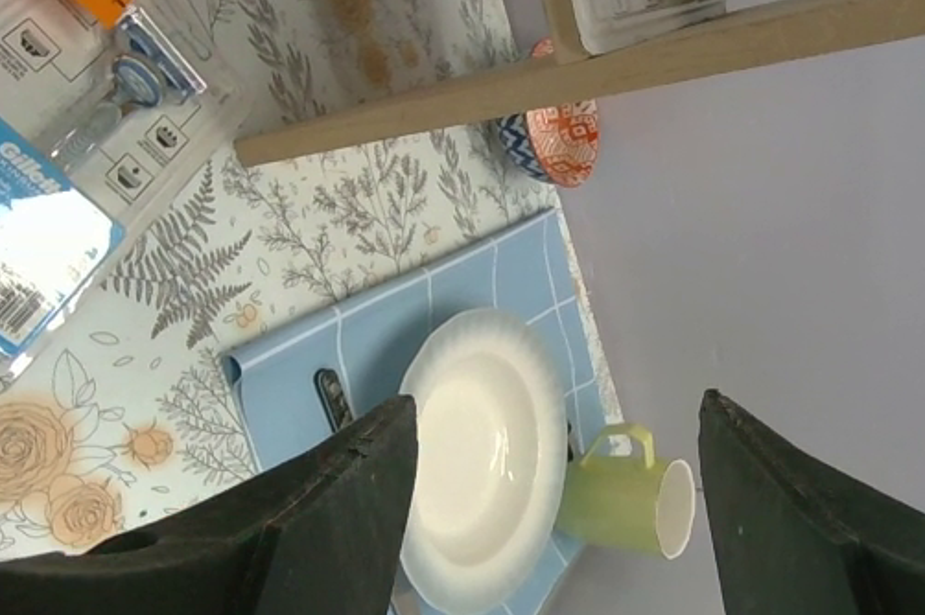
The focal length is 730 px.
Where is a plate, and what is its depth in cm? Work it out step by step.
Position in the image: (483, 383)
Endpoints: (482, 310), (485, 612)
Span in pixels = √((485 - 482)² + (612 - 310)²) = 302 px
Actual span ≈ 20.8 cm
Depth = focal length · actual span / span in pixels = 730 · 20.8 / 302 = 50.3 cm
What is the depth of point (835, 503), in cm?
8.9
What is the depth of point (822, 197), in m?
0.590
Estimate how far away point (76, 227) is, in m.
0.294
